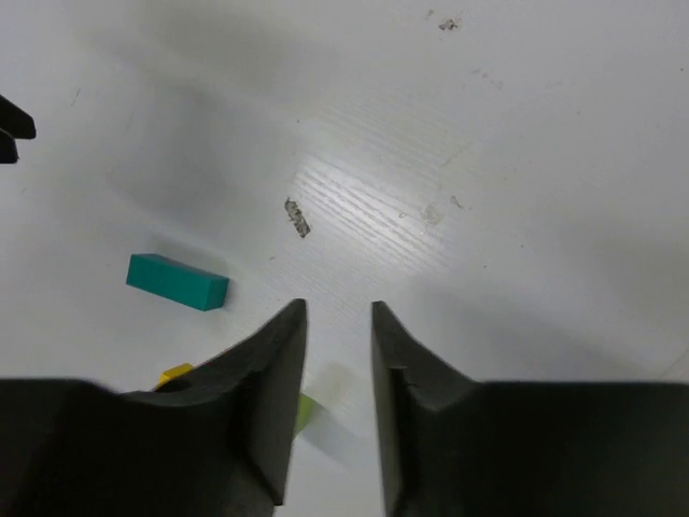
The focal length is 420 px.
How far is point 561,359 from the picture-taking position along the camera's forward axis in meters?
0.27

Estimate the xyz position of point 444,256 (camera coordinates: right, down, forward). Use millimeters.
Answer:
(61, 1, 285)

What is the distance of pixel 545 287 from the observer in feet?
0.88

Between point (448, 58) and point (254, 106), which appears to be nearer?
point (448, 58)

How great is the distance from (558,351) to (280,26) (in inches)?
11.84

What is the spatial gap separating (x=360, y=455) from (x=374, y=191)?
190mm

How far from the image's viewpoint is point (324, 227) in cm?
30.8

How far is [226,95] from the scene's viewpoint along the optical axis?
12.92 inches

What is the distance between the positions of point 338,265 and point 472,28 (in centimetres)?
18.3

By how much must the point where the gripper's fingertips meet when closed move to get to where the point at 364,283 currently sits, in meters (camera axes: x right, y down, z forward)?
(0.013, 0.001, 0.152)

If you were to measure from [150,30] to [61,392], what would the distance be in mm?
397

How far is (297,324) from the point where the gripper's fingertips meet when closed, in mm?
31

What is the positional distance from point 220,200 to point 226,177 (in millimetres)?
19

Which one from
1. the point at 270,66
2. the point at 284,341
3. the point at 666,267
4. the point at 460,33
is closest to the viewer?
the point at 284,341

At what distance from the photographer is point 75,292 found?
37.5 cm

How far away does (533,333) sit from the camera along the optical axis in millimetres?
271

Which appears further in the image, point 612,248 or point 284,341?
point 612,248

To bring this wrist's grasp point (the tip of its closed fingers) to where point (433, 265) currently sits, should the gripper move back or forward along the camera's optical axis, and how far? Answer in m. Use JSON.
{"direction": "forward", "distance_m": 0.138}

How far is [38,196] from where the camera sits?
38.4 cm

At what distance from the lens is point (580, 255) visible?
262 mm

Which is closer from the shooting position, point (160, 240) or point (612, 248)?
point (612, 248)

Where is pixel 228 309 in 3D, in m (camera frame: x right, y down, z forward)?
(-0.099, 0.043, 0.332)

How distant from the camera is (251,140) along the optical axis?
32.3cm

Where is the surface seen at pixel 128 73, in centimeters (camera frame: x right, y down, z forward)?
(-19.1, -15.3, 35.3)

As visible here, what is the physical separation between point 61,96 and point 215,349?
0.27 m

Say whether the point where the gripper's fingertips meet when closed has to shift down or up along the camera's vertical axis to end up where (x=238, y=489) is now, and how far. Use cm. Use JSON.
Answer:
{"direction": "down", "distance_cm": 1.9}

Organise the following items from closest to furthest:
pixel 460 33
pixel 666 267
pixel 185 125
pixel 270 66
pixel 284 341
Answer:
pixel 284 341 < pixel 666 267 < pixel 460 33 < pixel 270 66 < pixel 185 125
